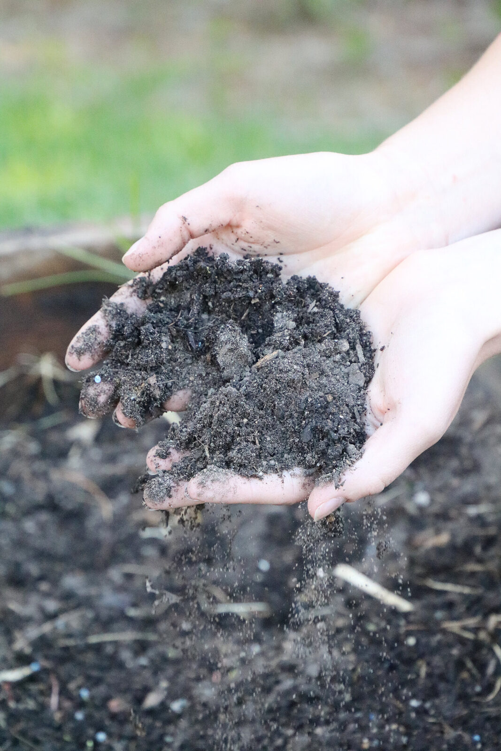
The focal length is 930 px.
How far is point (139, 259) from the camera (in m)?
0.416
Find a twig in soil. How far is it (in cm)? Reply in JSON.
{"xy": [111, 638], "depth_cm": 47.4}
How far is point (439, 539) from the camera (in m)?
0.502
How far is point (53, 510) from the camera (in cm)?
53.1
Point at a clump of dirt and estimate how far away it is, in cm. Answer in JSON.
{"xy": [241, 370], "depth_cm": 41.4}
